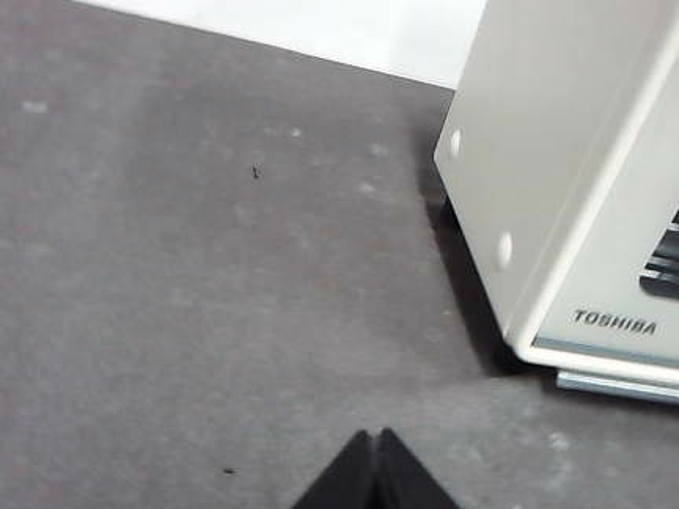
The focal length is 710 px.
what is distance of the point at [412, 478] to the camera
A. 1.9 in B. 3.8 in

B

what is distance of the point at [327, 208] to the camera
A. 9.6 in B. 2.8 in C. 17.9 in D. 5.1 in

C

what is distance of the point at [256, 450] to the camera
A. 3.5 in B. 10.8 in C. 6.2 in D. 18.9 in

B

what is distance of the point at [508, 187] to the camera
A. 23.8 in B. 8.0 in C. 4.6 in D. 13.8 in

D

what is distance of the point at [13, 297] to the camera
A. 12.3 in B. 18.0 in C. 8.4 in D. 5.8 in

A

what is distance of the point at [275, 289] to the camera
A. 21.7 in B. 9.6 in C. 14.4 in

C

